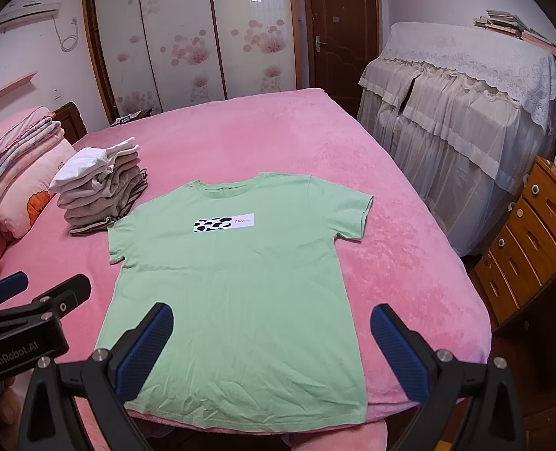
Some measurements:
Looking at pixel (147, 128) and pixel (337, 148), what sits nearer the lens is pixel (337, 148).
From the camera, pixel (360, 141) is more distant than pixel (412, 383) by 692 millimeters.
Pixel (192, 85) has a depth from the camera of 1908 millimeters.
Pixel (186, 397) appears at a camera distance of 260 millimeters.
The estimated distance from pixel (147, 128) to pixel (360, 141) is 1259 millimeters.
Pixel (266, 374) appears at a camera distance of 283 millimeters.
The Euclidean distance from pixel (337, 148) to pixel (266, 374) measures 677 millimeters.
